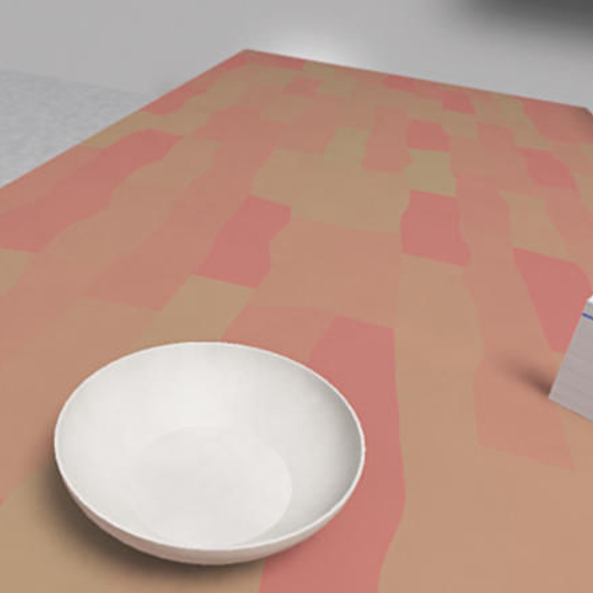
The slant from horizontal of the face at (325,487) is 42°.
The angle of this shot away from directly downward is 61°.
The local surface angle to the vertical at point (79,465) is 42°.
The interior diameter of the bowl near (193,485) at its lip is 14.5 centimeters.
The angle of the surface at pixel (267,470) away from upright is 90°.
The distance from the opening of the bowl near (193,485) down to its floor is 3.6 centimeters.
